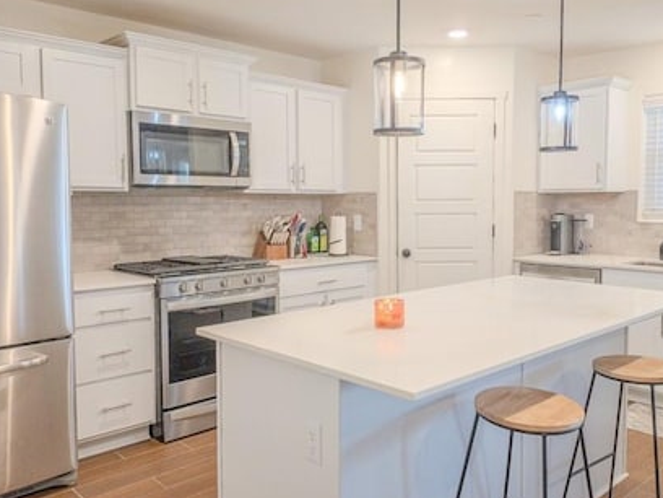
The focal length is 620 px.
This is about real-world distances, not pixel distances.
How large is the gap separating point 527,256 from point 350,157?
156 centimetres

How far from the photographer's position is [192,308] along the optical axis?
3.61 meters

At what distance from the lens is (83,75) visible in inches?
137

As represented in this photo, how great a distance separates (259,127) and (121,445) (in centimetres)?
218

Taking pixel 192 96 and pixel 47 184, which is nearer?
pixel 47 184

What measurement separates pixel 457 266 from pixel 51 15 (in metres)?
3.08

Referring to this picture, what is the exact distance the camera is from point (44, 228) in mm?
2903

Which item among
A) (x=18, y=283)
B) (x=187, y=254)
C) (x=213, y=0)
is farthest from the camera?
(x=187, y=254)

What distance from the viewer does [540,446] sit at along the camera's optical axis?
7.84 feet

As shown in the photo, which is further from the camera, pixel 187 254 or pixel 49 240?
pixel 187 254

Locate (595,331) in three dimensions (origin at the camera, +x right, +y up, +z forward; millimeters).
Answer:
(921, -287, 2098)

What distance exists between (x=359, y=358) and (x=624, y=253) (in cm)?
349

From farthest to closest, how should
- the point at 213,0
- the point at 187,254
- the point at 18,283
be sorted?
the point at 187,254 → the point at 213,0 → the point at 18,283

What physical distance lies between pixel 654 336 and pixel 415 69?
2.75m

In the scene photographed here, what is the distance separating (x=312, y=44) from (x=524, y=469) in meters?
3.33

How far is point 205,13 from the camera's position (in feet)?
12.5

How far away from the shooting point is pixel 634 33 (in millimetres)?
4005

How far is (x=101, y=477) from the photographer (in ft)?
10.4

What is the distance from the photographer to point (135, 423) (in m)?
3.50

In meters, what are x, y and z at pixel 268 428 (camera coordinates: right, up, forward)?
(-0.20, -0.57, 2.00)

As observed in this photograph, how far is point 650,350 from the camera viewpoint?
384cm

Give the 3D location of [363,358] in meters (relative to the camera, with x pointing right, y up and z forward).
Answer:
(0.09, -0.31, 1.77)

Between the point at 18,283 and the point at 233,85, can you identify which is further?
the point at 233,85
